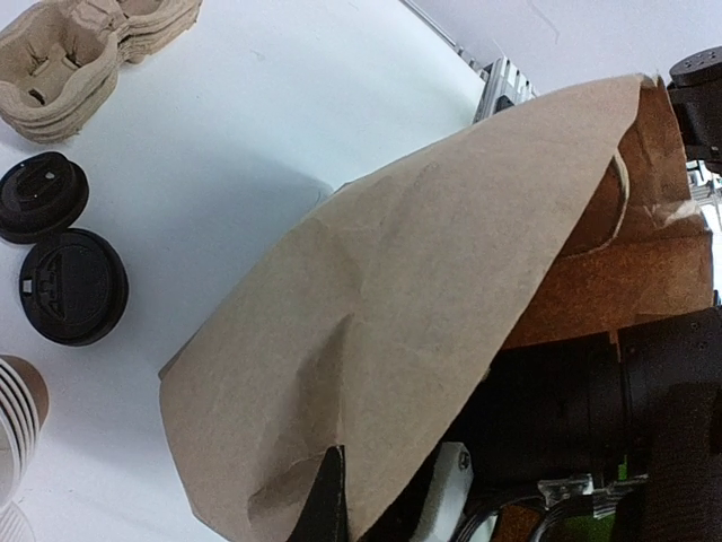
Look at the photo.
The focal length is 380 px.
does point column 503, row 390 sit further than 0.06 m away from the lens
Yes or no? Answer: Yes.
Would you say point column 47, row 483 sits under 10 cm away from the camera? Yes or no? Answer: No.
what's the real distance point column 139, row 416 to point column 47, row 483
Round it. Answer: About 11 cm.
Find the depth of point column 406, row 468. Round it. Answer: About 7 cm.
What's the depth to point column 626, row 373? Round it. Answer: About 9 cm.
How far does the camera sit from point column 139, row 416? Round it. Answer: About 28 cm.
